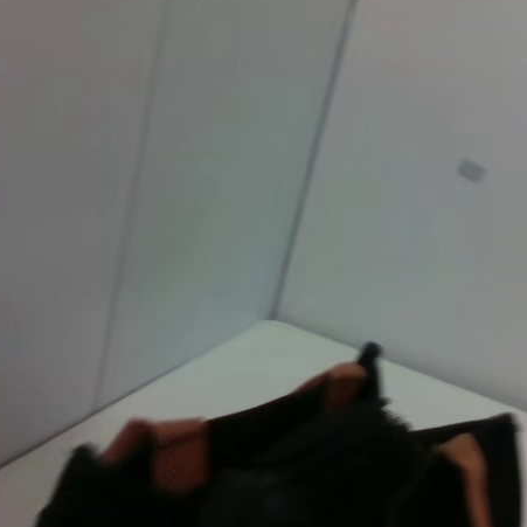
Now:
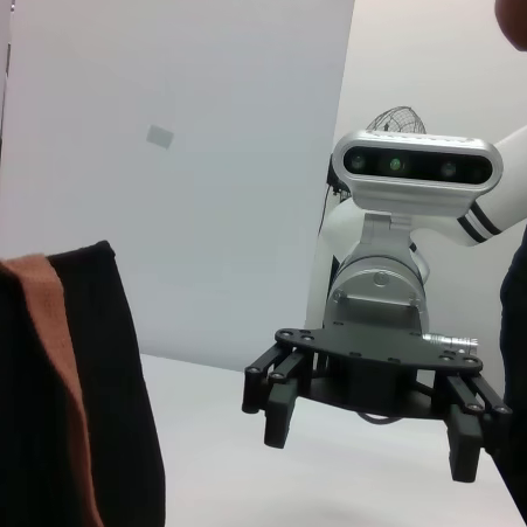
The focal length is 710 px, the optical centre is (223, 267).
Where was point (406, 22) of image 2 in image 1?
out of view
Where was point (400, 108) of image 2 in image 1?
out of view
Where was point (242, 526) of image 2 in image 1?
out of view
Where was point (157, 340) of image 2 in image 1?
[413, 357]
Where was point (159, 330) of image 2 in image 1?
[416, 348]
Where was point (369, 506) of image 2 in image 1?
out of view
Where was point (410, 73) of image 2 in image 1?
out of view
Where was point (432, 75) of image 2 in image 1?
out of view
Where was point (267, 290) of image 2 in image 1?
out of view
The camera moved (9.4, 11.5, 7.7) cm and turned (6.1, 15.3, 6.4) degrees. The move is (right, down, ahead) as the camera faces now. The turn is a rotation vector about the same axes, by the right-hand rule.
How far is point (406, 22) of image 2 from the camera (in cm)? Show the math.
Match in image 1: out of view, so can't triangulate
Estimated depth ≈ 173.9 cm
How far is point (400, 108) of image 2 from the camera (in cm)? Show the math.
Match in image 1: out of view, so can't triangulate
Estimated depth ≈ 177.3 cm
